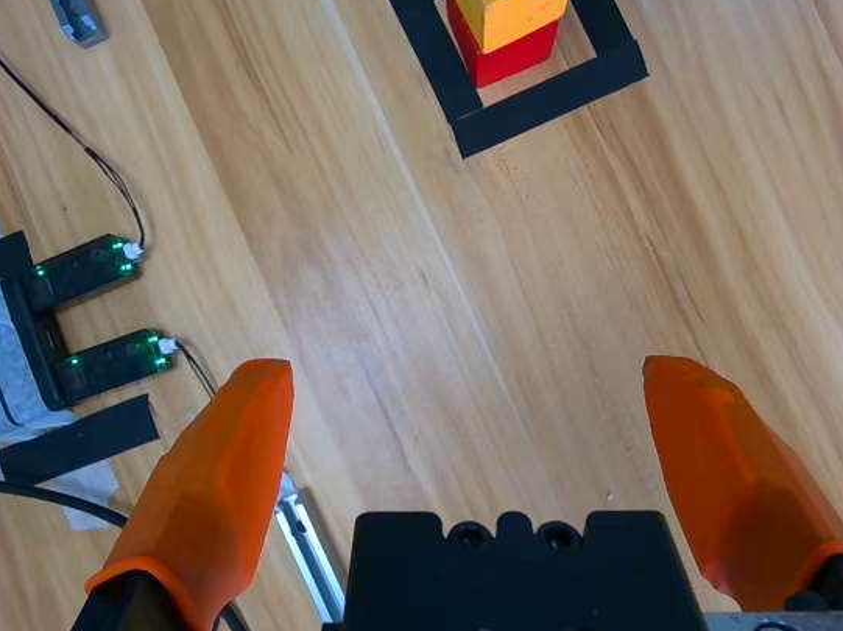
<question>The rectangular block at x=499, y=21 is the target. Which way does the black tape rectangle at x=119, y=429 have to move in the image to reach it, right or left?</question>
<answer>right</answer>
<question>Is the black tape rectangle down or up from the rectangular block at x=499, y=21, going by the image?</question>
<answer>down</answer>
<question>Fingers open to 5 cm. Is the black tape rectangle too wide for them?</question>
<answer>no</answer>
